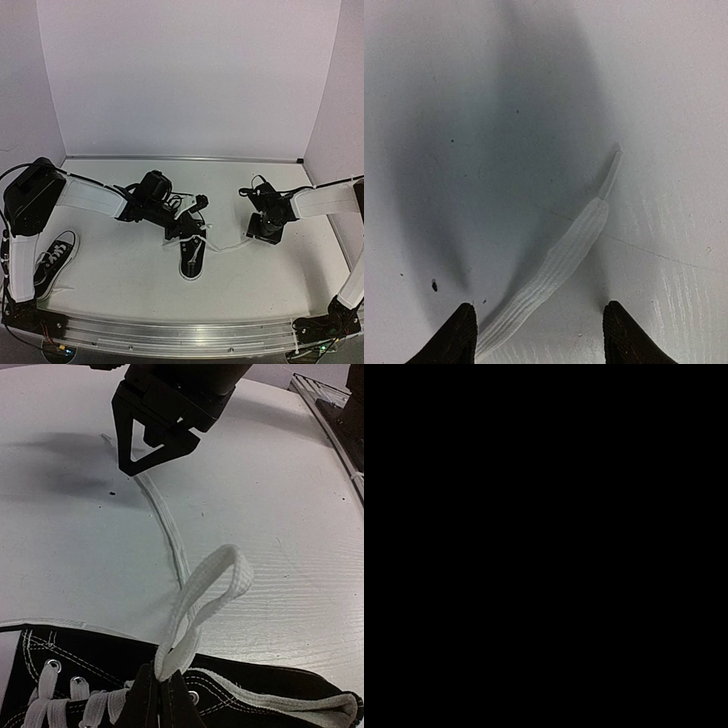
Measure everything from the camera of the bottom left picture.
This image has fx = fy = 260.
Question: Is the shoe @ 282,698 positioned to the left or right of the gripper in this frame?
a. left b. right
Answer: b.

